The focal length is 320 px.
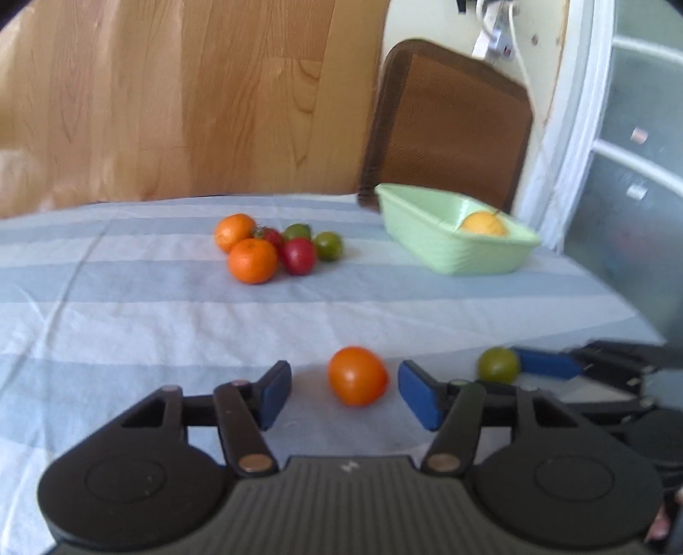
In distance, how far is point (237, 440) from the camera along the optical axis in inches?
2.58

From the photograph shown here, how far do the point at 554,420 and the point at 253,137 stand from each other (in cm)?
48.7

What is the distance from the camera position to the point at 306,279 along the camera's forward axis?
0.259 m

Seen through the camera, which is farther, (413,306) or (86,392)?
(413,306)

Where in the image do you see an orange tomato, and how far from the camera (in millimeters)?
(356, 376), 147 millimeters

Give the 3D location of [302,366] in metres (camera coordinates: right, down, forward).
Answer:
(-0.027, 0.042, 0.179)

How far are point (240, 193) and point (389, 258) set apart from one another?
283 millimetres

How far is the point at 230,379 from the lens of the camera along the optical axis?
0.158 meters

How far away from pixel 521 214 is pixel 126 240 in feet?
2.568

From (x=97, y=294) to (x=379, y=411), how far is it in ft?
0.714

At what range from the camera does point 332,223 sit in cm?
39.1

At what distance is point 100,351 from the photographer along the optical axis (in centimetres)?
14.7

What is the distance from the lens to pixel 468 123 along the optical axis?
1.627ft

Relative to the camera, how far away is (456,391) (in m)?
0.105

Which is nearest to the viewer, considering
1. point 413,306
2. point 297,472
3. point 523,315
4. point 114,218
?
point 297,472

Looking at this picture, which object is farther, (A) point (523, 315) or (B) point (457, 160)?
(B) point (457, 160)

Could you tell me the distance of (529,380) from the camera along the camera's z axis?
19.9 cm

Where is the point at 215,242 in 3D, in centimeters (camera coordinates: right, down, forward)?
(-11.7, -4.5, 25.9)
